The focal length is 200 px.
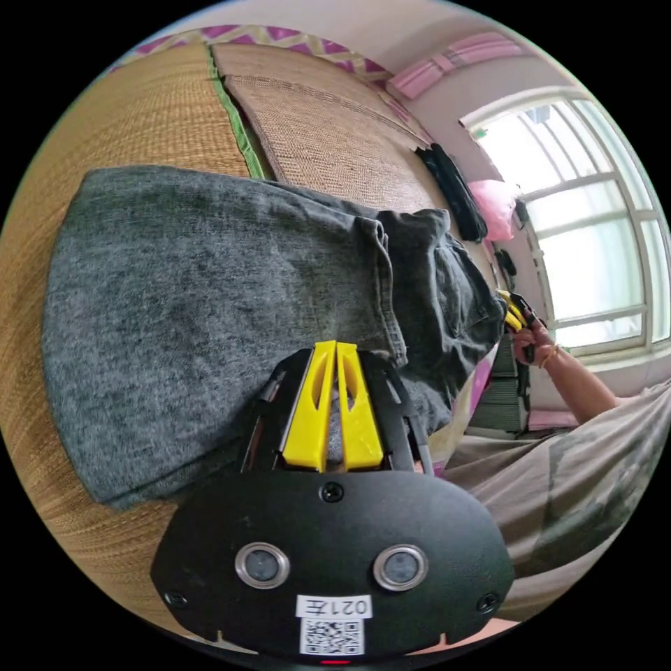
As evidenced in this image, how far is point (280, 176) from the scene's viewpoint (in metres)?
0.209

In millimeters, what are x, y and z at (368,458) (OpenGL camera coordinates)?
(10, -42, -62)

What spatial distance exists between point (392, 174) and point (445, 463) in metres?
0.741

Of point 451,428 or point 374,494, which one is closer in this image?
point 374,494

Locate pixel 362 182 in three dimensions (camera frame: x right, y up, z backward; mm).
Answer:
(45, 313, -317)

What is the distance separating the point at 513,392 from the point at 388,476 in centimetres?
216.5

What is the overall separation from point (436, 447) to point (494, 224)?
4.054 feet

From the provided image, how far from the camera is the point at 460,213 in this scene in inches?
23.40

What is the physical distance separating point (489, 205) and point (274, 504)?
1412mm

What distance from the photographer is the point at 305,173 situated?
237mm

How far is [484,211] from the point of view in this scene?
31.36 inches

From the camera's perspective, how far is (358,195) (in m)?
0.300

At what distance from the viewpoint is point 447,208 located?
592 mm

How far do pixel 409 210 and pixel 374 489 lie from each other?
533 mm

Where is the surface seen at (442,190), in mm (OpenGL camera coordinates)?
(423, 616, -605)

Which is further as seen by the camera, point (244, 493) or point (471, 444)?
point (471, 444)

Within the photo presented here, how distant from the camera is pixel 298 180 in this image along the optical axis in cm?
22.7

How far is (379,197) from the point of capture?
1.111 feet

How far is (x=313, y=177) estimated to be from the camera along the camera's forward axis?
24.6 centimetres

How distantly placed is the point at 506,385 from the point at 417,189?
1886 millimetres

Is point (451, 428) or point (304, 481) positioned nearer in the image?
point (304, 481)
